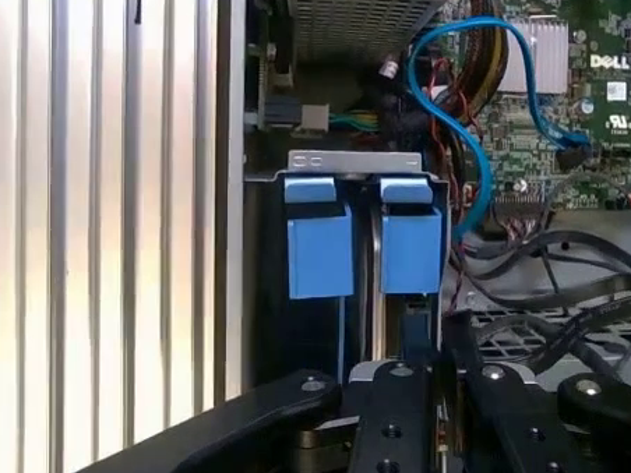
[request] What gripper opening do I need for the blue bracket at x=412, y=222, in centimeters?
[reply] 2.0 cm
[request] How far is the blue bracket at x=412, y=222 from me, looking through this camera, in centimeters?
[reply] 18.3 cm
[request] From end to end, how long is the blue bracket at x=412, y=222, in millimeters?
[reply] 39 mm
